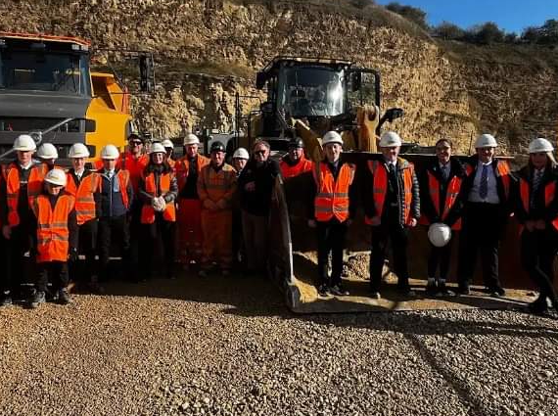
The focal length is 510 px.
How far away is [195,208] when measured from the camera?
675 cm

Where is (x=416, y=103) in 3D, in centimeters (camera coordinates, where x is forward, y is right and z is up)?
(3132, 844, 652)

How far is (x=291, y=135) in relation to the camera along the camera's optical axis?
30.0ft

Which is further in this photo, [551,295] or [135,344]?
[551,295]

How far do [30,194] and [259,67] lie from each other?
2365 centimetres

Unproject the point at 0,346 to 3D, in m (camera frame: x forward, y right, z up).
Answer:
(4.23, -2.35, -1.16)

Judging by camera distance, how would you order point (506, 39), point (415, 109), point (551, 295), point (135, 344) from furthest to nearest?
1. point (506, 39)
2. point (415, 109)
3. point (551, 295)
4. point (135, 344)

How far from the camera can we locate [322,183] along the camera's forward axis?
5420 mm

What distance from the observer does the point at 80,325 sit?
474 centimetres

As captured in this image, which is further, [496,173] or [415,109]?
[415,109]

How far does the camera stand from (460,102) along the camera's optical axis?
32.6 metres

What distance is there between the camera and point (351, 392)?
3.63 metres

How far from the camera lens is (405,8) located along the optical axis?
45787 millimetres

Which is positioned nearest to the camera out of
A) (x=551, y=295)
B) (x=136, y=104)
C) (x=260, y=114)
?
(x=551, y=295)

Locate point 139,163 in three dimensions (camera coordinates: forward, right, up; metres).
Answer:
(6.34, -1.79, 0.57)

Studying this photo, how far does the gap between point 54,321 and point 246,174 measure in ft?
8.66

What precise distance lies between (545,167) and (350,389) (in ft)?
10.3

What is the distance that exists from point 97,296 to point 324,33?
2706 centimetres

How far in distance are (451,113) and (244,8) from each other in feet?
47.4

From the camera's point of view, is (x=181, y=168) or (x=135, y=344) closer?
(x=135, y=344)

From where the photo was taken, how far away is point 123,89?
9005 mm

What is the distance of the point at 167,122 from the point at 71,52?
1595 centimetres

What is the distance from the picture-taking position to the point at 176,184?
6404 mm
